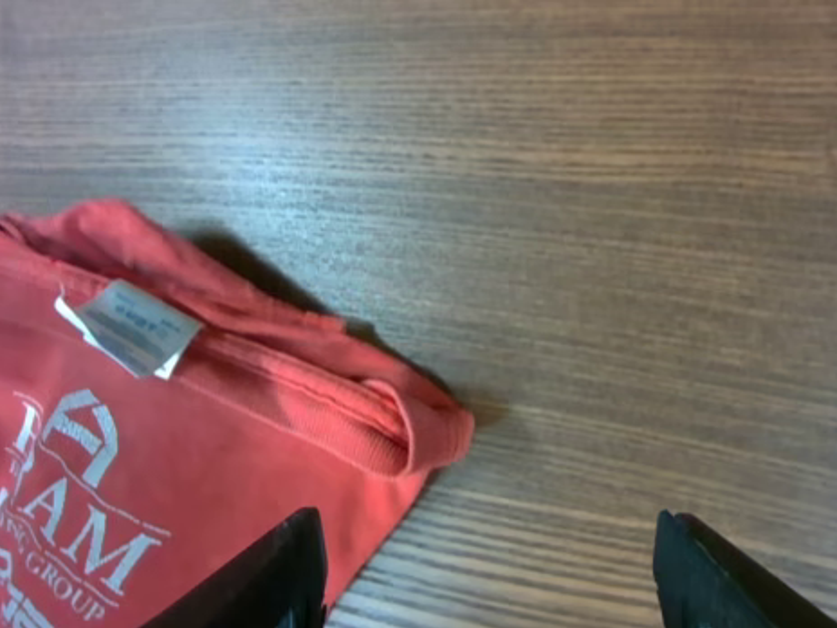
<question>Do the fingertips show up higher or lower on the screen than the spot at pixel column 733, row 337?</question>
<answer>lower</answer>
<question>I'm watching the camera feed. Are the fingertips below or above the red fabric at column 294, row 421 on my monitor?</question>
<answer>below</answer>
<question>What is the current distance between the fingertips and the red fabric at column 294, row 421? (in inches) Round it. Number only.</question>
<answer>6</answer>
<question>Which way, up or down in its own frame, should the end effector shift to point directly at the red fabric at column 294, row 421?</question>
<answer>down</answer>
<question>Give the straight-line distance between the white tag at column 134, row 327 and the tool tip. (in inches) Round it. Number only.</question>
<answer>6</answer>
